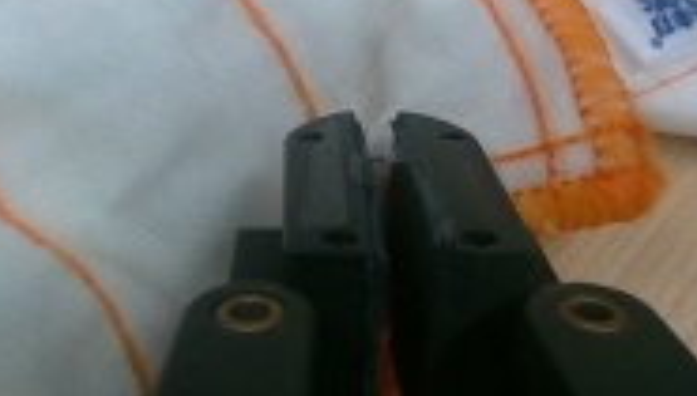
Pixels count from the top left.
the orange hem at x=555, y=5 camera distance	4.2 in.
the spot at pixel x=88, y=330 camera distance	3.5 in.
the spot at pixel x=13, y=231 camera distance	3.6 in.
